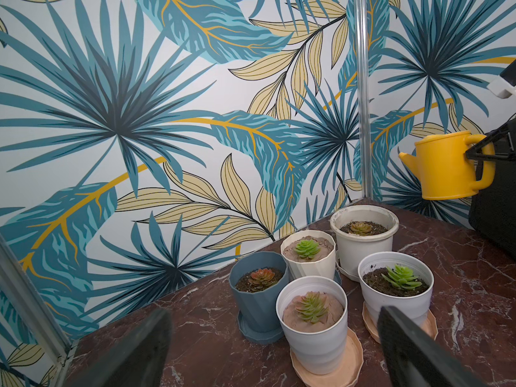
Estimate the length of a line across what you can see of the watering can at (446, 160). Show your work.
Real size ~ 11.9 cm
Edge pixels: (443, 134), (452, 198)
Size in the image = sqrt((452 - 443)**2 + (198 - 134)**2) = 65 px
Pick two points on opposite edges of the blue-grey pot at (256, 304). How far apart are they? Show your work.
Real size ~ 11.1 cm
Edge pixels: (235, 299), (286, 284)
Size in the image = sqrt((286 - 235)**2 + (299 - 284)**2) = 53 px
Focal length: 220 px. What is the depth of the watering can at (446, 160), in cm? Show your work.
Distance from the camera = focal length * real size / size in the image = 220 * 11.9 / 65 = 40.3 cm
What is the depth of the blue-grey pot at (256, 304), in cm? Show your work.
Distance from the camera = focal length * real size / size in the image = 220 * 11.1 / 53 = 46.1 cm
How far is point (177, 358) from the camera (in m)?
0.47
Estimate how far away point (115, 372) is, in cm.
6.3
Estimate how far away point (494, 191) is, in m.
0.58
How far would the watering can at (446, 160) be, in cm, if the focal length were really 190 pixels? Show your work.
Distance from the camera = focal length * real size / size in the image = 190 * 11.9 / 65 = 34.8 cm
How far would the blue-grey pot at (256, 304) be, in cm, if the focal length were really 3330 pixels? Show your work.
Distance from the camera = focal length * real size / size in the image = 3330 * 11.1 / 53 = 697.4 cm
